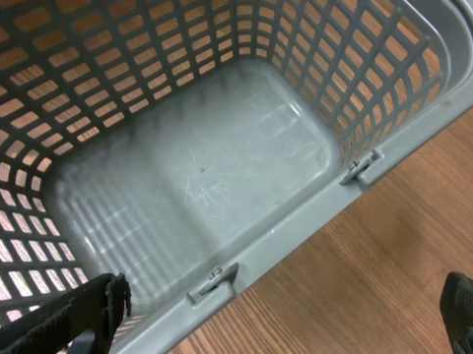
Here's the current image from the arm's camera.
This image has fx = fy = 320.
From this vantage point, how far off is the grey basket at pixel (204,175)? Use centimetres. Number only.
43.1

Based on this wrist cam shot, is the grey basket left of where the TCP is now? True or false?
true

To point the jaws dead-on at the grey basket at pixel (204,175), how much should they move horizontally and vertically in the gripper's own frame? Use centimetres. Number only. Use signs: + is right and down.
-10.4, 11.5

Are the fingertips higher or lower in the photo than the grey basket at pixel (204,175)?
lower

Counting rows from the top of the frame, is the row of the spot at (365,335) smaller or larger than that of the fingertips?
larger

